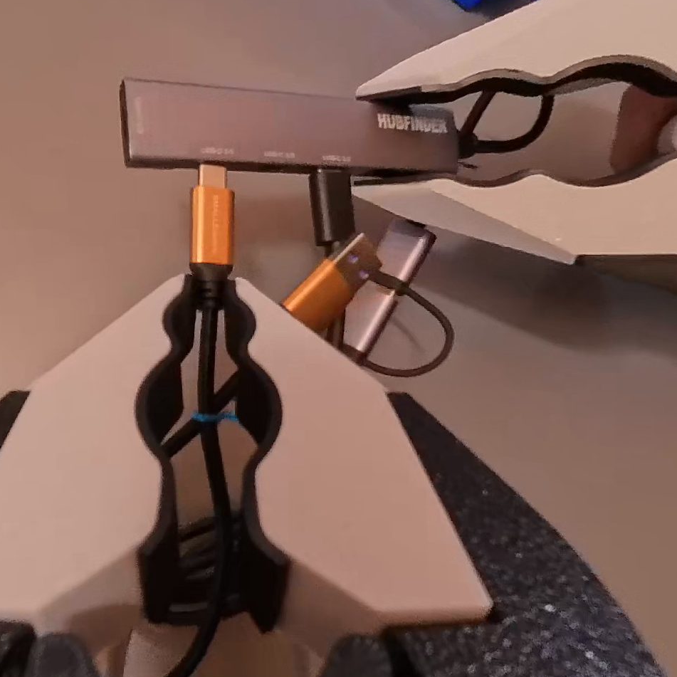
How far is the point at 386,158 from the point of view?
0.18 m

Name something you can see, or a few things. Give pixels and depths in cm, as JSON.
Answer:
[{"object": "grey USB hub", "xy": [262, 132], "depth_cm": 15.5}]

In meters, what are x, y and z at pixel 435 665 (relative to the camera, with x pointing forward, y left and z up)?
(0.063, -0.009, -0.034)

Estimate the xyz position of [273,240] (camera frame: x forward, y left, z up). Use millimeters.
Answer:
(235, 30, 40)

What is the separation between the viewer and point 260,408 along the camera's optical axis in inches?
3.99

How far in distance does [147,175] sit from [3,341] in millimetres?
87

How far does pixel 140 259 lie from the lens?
0.21m

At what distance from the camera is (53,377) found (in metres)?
0.09

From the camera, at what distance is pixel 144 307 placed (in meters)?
0.11

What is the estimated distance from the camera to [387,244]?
0.643 feet

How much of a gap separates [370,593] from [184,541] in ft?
0.50

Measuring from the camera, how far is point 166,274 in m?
0.22

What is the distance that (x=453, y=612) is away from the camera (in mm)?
68
